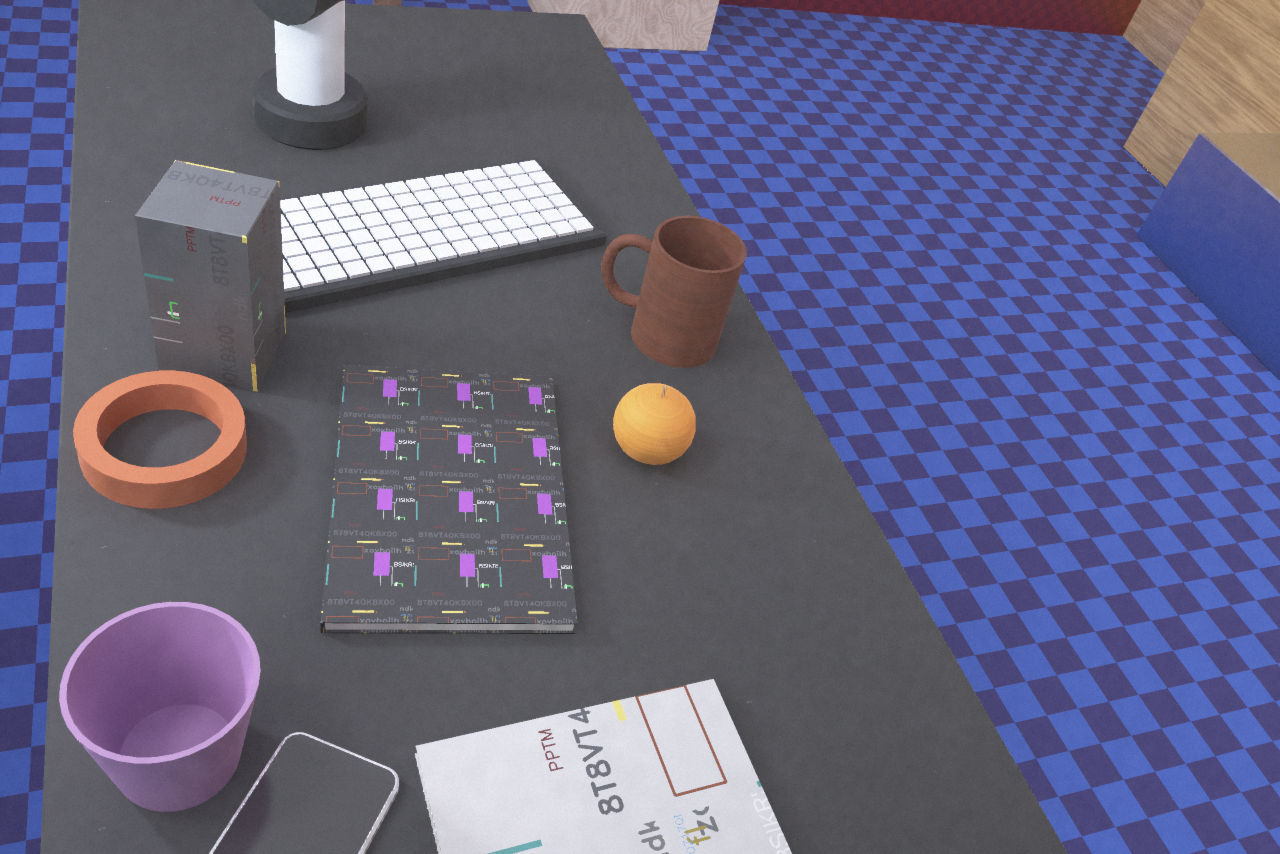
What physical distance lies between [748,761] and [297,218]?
0.569 meters

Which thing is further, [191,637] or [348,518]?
[348,518]

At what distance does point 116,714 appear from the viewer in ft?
1.866

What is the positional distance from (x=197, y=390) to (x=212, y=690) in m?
0.232

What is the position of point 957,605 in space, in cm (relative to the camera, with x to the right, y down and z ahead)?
(50.5, 28.4, 173.6)

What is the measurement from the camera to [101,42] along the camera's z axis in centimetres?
106.1

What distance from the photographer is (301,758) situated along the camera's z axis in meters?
0.587

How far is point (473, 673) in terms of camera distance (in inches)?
25.72

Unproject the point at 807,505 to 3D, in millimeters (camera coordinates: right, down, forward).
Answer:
(124, 58, 806)

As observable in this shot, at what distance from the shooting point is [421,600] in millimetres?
669

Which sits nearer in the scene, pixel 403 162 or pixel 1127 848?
pixel 403 162

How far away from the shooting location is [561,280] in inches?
36.93

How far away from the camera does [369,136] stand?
1.037 meters

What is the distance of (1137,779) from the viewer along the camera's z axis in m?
1.569

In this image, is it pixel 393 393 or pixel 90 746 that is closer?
pixel 90 746

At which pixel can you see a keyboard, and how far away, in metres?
[426, 230], 0.923 metres

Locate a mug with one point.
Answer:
(680, 291)

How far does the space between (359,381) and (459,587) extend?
0.637 ft

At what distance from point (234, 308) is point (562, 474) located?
24.8cm
